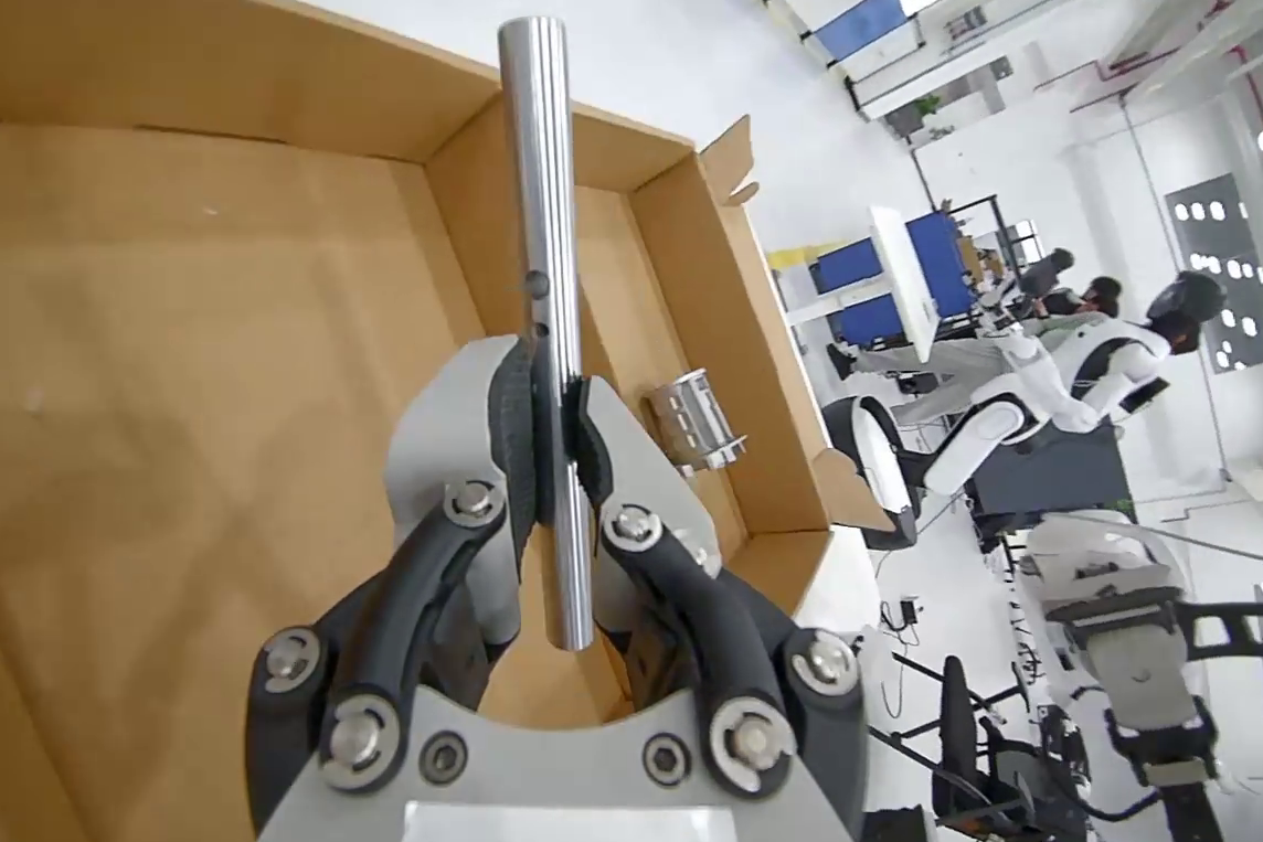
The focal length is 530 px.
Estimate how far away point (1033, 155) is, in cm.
491.6
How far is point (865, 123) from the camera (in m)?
5.72
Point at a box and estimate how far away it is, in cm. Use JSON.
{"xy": [145, 330], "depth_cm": 16.5}
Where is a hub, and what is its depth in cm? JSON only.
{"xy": [693, 423], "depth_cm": 34.2}
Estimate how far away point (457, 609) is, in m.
0.08
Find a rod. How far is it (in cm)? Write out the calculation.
Location: (541, 184)
Edges: (530, 16), (576, 652)
Apparent size = √((576 - 530)² + (652 - 16)²) = 638 px
Physical size ≈ 15.2 cm
Distance from the camera = focal length · physical size / apparent size = 530 · 15.2 / 638 = 12.6 cm
